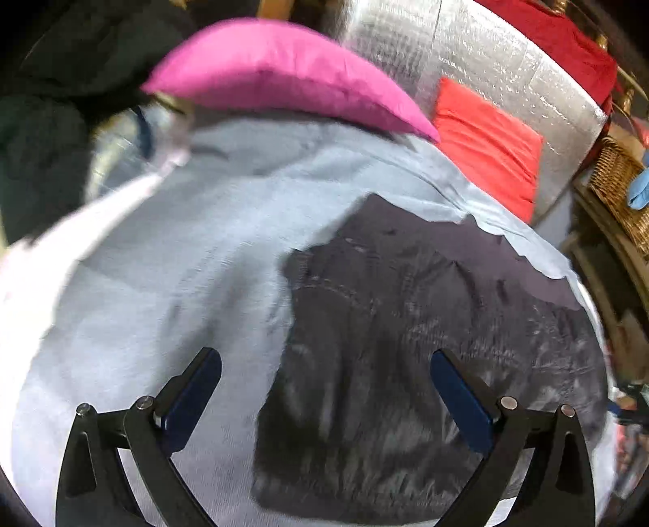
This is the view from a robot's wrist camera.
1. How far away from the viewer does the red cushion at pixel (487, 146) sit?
It's roughly 0.508 m from the lens.
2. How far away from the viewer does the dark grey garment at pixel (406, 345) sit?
It's roughly 0.145 m from the lens.
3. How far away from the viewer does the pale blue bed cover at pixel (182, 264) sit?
It's roughly 0.197 m from the lens.
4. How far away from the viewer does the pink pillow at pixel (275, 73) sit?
It's roughly 0.201 m from the lens.
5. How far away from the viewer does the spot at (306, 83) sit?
It's roughly 0.224 m from the lens.
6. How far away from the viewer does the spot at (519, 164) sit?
It's roughly 0.506 m from the lens.
